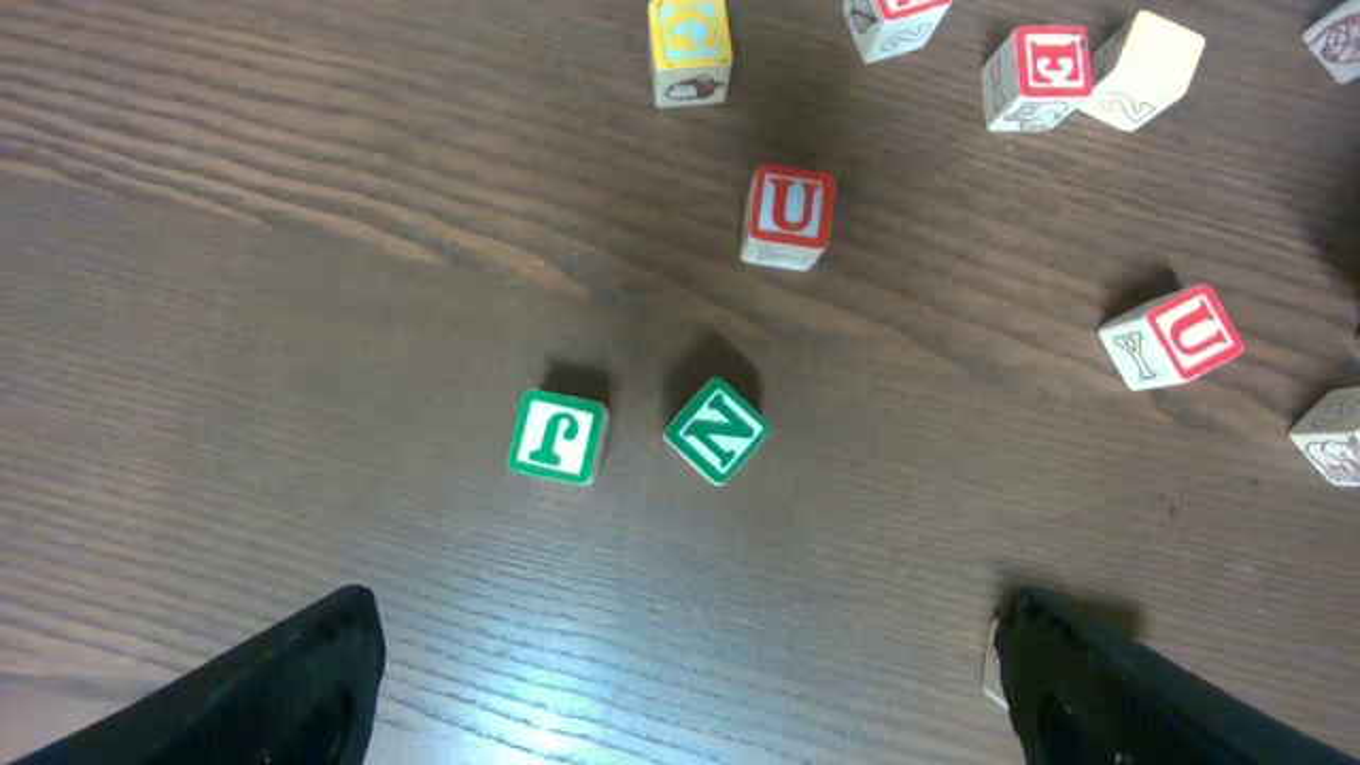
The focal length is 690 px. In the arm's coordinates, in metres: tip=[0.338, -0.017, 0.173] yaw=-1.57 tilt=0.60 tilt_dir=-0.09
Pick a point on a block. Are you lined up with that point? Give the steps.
Block: at (1174, 338)
Spot straight below the gripper: (654, 532)
Gap right in the picture: about 0.196 m
Gap up in the picture: about 0.074 m
Picture right, in the arm's axes = (cos(yaw), sin(yaw)) = (cos(-1.57), sin(-1.57)) = (0.001, -1.000)
Picture up, in the arm's axes = (-sin(yaw), cos(yaw)) = (1.000, 0.001)
Move = gap right * picture right + gap up * picture up = 0.196 * (0.001, -1.000) + 0.074 * (1.000, 0.001) = (0.074, -0.196) m
New position = tip + move = (0.338, -0.017) + (0.074, -0.196) = (0.412, -0.213) m
Length of the move = sqrt(0.074^2 + (-0.196)^2) = 0.210 m
Lined up (within 0.02 m)? 0.210 >= 0.02, so no
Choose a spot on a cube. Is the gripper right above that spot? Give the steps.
Cube: at (715, 432)
Spot straight below the gripper: (654, 532)
Gap right in the picture: about 0.021 m
Gap up in the picture: about 0.037 m
Picture right, in the arm's axes = (cos(yaw), sin(yaw)) = (cos(-1.57), sin(-1.57)) = (0.001, -1.000)
Picture up, in the arm's axes = (-sin(yaw), cos(yaw)) = (1.000, 0.001)
Move = gap right * picture right + gap up * picture up = 0.021 * (0.001, -1.000) + 0.037 * (1.000, 0.001) = (0.037, -0.021) m
New position = tip + move = (0.338, -0.017) + (0.037, -0.021) = (0.375, -0.038) m
Length of the move = sqrt(0.037^2 + (-0.021)^2) = 0.043 m
Lined up (within 0.02 m)? 0.043 >= 0.02, so no
